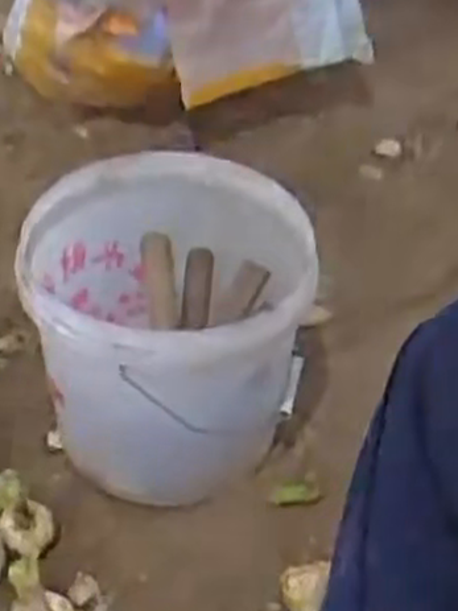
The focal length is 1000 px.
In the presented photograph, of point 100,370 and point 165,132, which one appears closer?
point 100,370

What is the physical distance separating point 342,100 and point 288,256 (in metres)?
0.43

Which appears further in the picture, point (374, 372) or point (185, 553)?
point (374, 372)

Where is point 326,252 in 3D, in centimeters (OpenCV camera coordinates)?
(10.3, -5.6, 108.1)

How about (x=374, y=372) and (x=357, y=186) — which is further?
(x=357, y=186)

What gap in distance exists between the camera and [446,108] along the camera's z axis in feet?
4.26

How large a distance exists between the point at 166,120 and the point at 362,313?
1.352ft

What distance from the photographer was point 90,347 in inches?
29.50

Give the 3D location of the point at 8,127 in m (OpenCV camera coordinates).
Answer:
(-0.286, -0.232, 1.280)

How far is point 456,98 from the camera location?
1.31 metres

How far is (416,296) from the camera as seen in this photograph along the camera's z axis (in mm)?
1076

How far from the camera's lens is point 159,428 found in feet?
2.58

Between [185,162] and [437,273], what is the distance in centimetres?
35.4

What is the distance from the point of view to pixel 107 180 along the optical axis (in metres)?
0.90

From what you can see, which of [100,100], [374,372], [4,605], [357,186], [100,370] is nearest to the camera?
[100,370]

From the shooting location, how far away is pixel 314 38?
128.8 centimetres

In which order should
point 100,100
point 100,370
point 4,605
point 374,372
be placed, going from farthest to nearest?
1. point 100,100
2. point 374,372
3. point 4,605
4. point 100,370

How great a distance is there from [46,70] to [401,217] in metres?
0.47

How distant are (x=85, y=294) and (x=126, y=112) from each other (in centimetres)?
42.7

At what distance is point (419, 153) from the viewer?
3.970 ft

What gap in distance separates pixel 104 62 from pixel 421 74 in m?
0.41

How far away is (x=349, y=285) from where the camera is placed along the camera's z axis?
106.7 centimetres

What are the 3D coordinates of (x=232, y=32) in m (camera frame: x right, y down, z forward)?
(0.004, -0.313, 1.154)
